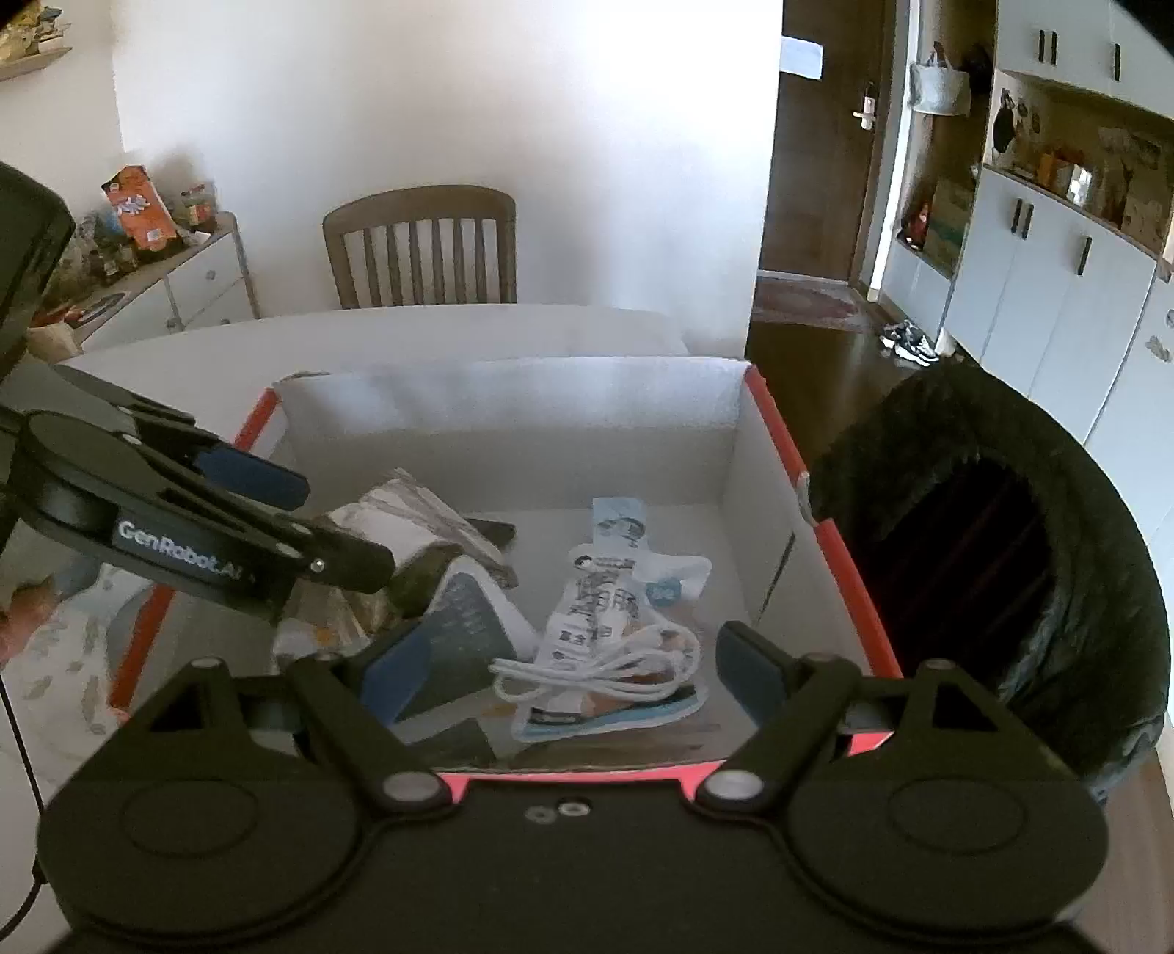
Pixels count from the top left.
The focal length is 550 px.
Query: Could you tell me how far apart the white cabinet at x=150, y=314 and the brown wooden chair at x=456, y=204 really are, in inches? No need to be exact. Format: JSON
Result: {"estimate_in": 27}
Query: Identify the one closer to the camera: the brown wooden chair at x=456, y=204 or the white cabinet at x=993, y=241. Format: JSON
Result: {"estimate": "brown wooden chair"}
